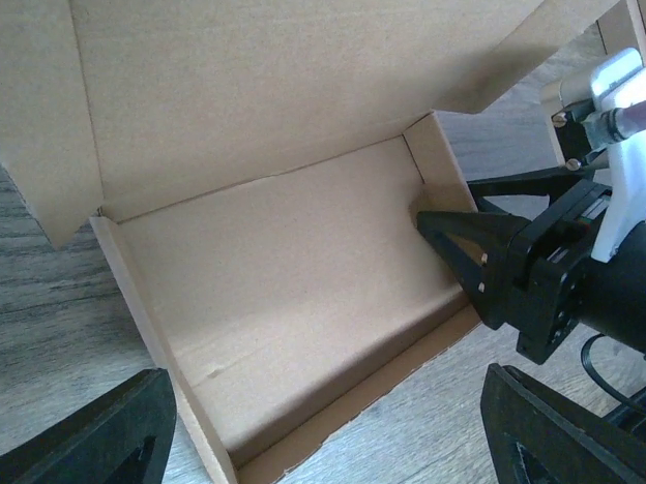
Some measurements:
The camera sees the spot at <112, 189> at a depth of 5.5 in.
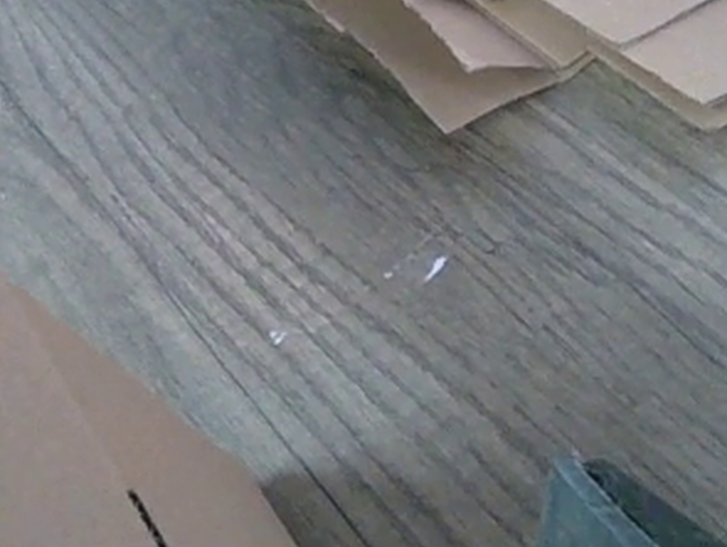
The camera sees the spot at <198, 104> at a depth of 16.0 in.
